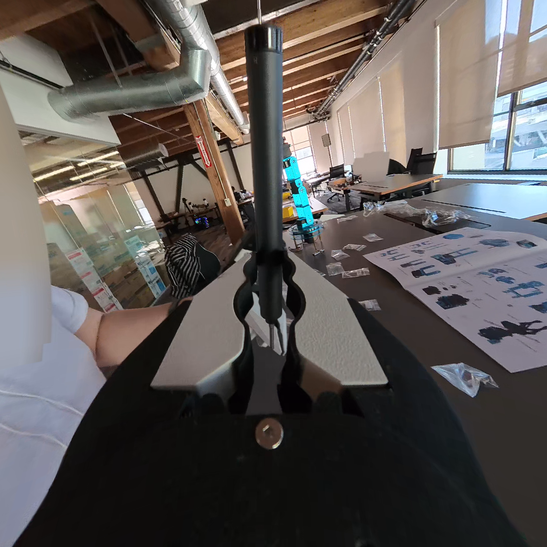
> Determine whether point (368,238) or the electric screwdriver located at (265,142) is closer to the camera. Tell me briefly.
The electric screwdriver located at (265,142) is closer.
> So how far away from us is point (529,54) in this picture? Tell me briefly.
2.81 meters from the camera.
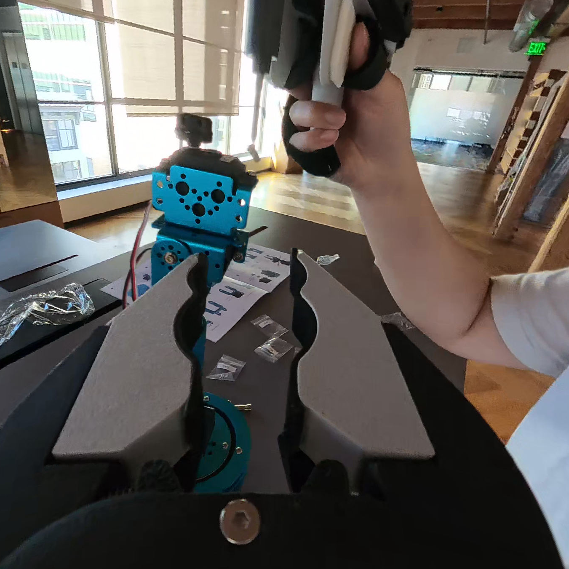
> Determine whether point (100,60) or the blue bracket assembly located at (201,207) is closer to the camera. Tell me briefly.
The blue bracket assembly located at (201,207) is closer.
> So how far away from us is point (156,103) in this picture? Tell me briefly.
4.27 meters from the camera.
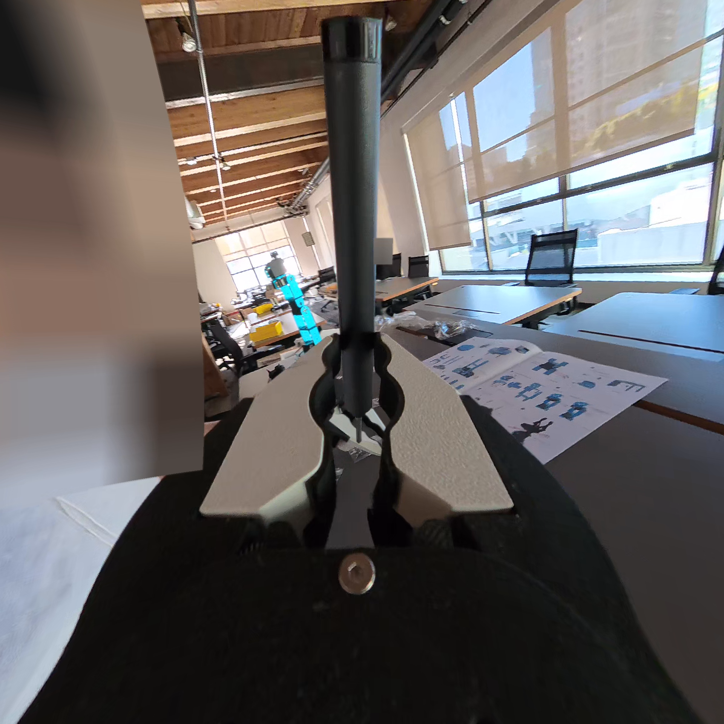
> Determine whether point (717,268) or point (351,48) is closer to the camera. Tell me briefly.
Point (351,48) is closer.
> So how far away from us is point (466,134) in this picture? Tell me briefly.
4.08 meters from the camera.
